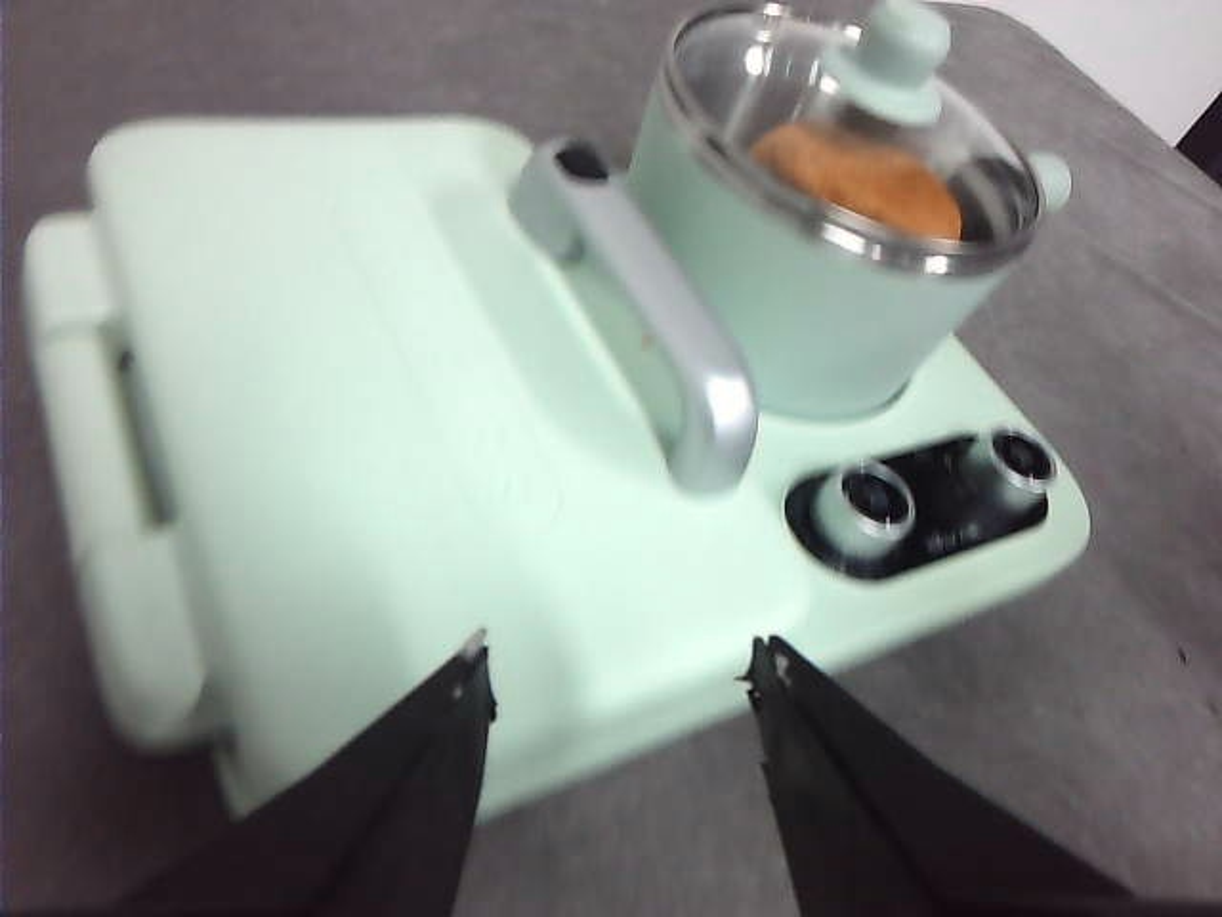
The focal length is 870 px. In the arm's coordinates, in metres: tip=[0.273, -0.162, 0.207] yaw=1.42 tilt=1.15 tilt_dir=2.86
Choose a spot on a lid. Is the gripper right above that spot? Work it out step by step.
Lid: pixel (766, 81)
Spot straight below the gripper: below the image
Offset right in the image: about 0.072 m
Offset up in the image: about 0.316 m
Image right, in the arm's axes = (cos(yaw), sin(yaw)) = (cos(1.42), sin(1.42)) = (0.150, 0.989)
Image up, in the arm's axes = (-sin(yaw), cos(yaw)) = (-0.989, 0.150)
Move = offset right * image right + offset up * image up = 0.072 * (0.150, 0.989) + 0.316 * (-0.989, 0.150) = (-0.302, 0.119) m
New position = tip + move = (0.273, -0.162) + (-0.302, 0.119) = (-0.029, -0.043) m
Length of the move = sqrt((-0.302)^2 + 0.119^2) = 0.325 m
Lined up (within 0.02 m)? 0.325 >= 0.02, so no
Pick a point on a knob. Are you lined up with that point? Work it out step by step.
Knob: pixel (863, 511)
Spot straight below the gripper: below the image
Offset right in the image: about 0.114 m
Offset up in the image: about 0.137 m
Image right, in the arm's axes = (cos(yaw), sin(yaw)) = (cos(1.42), sin(1.42)) = (0.150, 0.989)
Image up, in the arm's axes = (-sin(yaw), cos(yaw)) = (-0.989, 0.150)
Move = offset right * image right + offset up * image up = 0.114 * (0.150, 0.989) + 0.137 * (-0.989, 0.150) = (-0.118, 0.133) m
New position = tip + move = (0.273, -0.162) + (-0.118, 0.133) = (0.155, -0.029) m
Length of the move = sqrt((-0.118)^2 + 0.133^2) = 0.178 m
Lined up (within 0.02 m)? 0.178 >= 0.02, so no
